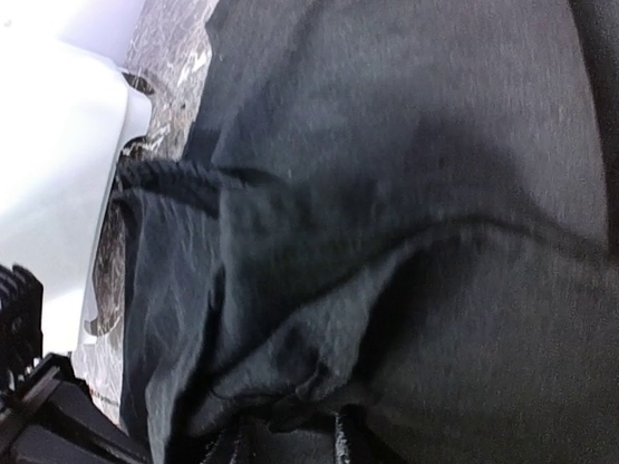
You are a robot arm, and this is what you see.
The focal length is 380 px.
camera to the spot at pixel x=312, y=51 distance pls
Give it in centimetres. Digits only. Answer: 11.3
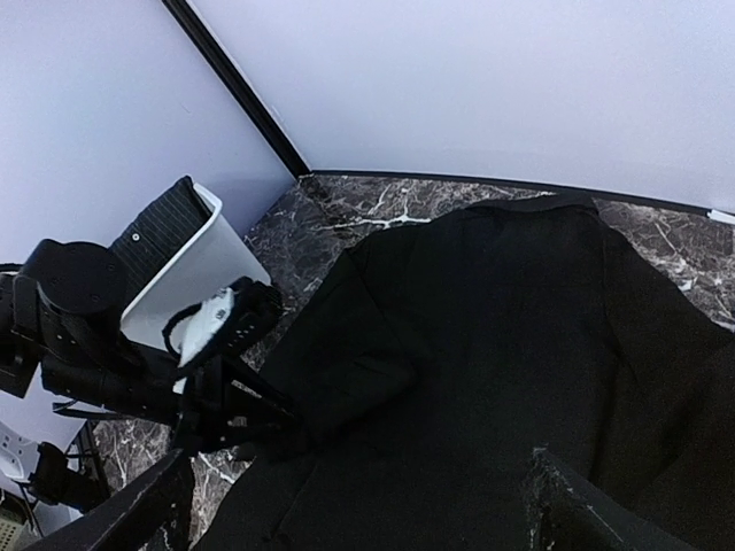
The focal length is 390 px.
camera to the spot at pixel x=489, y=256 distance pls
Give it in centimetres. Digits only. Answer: 42.2
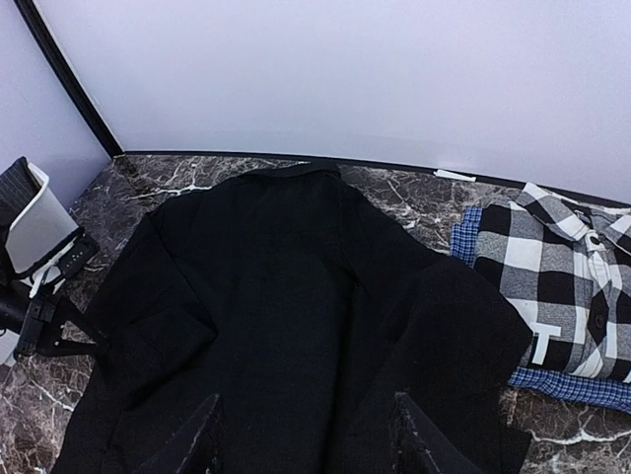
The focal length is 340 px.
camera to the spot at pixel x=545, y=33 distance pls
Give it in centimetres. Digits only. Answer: 26.8
